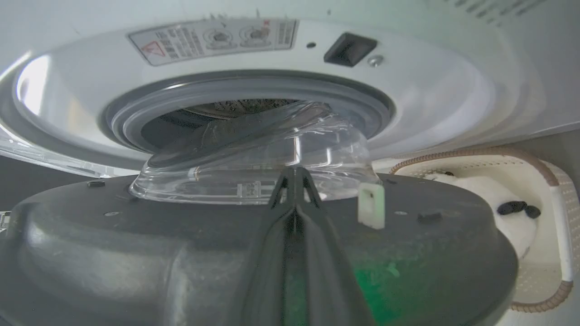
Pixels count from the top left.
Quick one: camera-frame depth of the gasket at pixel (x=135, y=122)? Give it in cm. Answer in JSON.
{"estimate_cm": 17.3}
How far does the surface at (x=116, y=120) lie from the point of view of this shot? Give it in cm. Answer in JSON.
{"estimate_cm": 17.4}
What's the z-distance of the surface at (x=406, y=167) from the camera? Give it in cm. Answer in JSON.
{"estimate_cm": 45.5}
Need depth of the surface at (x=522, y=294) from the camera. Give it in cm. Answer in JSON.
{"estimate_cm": 31.1}
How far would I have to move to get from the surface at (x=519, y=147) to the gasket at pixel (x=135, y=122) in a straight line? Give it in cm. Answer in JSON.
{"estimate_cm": 45.4}
